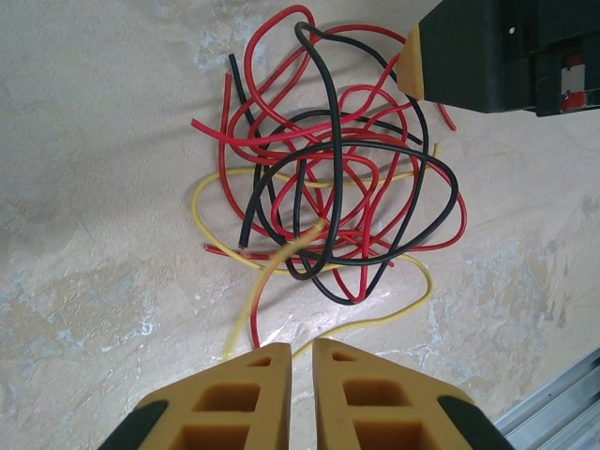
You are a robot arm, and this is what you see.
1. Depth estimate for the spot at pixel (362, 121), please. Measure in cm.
It's roughly 23.0 cm from the lens.
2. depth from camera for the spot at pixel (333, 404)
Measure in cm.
6.2 cm, roughly.
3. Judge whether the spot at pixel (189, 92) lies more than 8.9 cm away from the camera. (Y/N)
Y
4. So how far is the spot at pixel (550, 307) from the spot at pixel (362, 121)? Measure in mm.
Around 225 mm.
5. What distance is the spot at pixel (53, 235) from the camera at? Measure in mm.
About 174 mm from the camera.
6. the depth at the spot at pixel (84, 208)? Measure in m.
Around 0.178 m.
